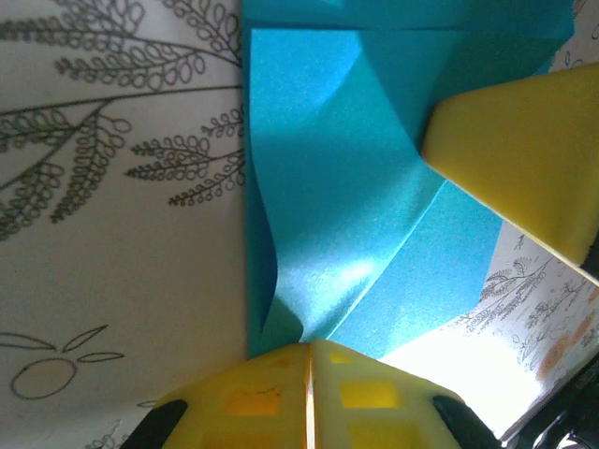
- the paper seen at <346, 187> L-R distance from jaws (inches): 0.3 right
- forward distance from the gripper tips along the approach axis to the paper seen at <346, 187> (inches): 0.2
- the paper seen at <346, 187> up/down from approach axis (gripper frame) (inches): 1.8 up
